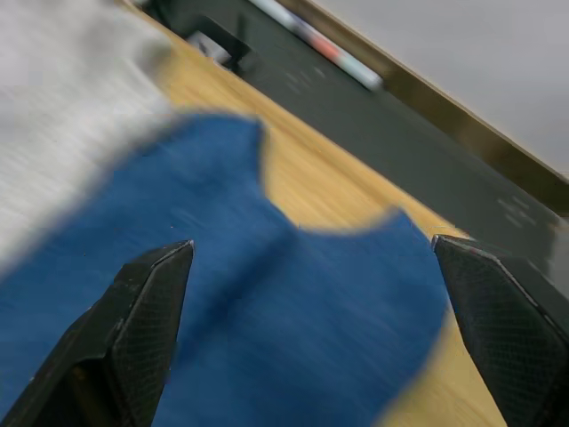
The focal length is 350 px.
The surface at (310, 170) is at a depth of 19.8 centimeters.
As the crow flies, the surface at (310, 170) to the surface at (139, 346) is 14.6 centimeters.
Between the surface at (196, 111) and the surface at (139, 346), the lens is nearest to the surface at (139, 346).
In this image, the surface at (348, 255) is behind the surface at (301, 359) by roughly 2.8 centimeters.
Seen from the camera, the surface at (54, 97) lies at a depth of 18.6 centimeters.
